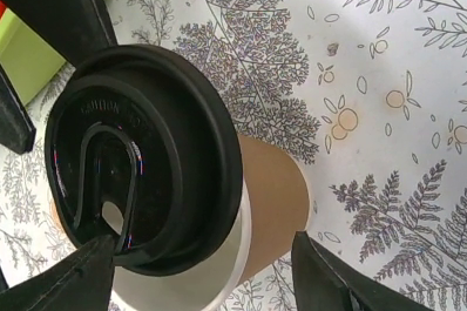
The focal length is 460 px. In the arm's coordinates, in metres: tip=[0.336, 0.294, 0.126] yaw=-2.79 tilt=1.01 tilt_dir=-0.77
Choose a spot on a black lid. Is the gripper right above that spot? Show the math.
Black lid: pixel (142, 140)
Going straight down, the gripper lands at: (217, 243)
Offset right in the picture ~ -0.017 m
Offset up in the picture ~ 0.034 m
Picture right, in the arm's axes = (cos(yaw), sin(yaw)) = (cos(-2.79), sin(-2.79)) = (-0.939, -0.344)
Picture up, in the arm's axes = (-sin(yaw), cos(yaw)) = (0.344, -0.939)
Move = offset right * picture right + offset up * picture up = -0.017 * (-0.939, -0.344) + 0.034 * (0.344, -0.939) = (0.028, -0.026) m
New position = tip + move = (0.336, 0.294) + (0.028, -0.026) = (0.364, 0.268) m
Length of the move = sqrt(0.028**2 + (-0.026)**2) = 0.038 m
Lined up (within 0.02 m)? 0.038 >= 0.02, so no
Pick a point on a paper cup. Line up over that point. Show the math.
Paper cup: pixel (275, 202)
Going straight down, the gripper lands at: (217, 243)
Offset right in the picture ~ -0.005 m (measured parallel to the ground, though from here the point appears right of the landing spot)
Offset up in the picture ~ 0.012 m
Picture right, in the arm's axes = (cos(yaw), sin(yaw)) = (cos(-2.79), sin(-2.79)) = (-0.939, -0.344)
Picture up, in the arm's axes = (-sin(yaw), cos(yaw)) = (0.344, -0.939)
Move = offset right * picture right + offset up * picture up = -0.005 * (-0.939, -0.344) + 0.012 * (0.344, -0.939) = (0.009, -0.010) m
New position = tip + move = (0.336, 0.294) + (0.009, -0.010) = (0.345, 0.284) m
Length of the move = sqrt(0.009**2 + (-0.010)**2) = 0.013 m
Lined up before moving (within 0.02 m)? 0.013 < 0.02, so yes
